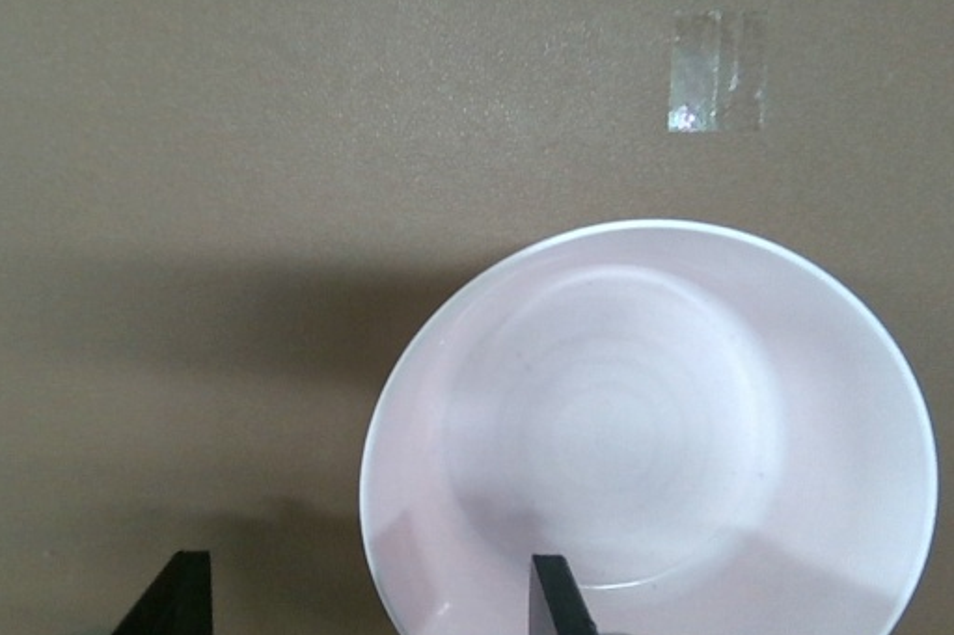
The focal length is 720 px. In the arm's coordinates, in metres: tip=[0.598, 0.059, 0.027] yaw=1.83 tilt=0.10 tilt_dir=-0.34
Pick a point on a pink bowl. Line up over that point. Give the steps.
Pink bowl: pixel (651, 470)
Going straight down, the gripper lands at: (370, 582)
Error right in the image ≈ 0.073 m
Error up in the image ≈ 0.013 m
Image right, in the arm's axes = (cos(yaw), sin(yaw)) = (cos(1.83), sin(1.83)) = (-0.256, 0.967)
Image up, in the arm's axes = (-sin(yaw), cos(yaw)) = (-0.967, -0.256)
Move = error right · image right + error up · image up = 0.073 · (-0.256, 0.967) + 0.013 · (-0.967, -0.256) = (-0.031, 0.067) m
Goal = tip + move = (0.598, 0.059) + (-0.031, 0.067) = (0.567, 0.126) m
Length of the move = √((-0.031)² + 0.067²) = 0.074 m
Lined up to begin with (within 0.02 m)? 0.074 ≥ 0.02, so no
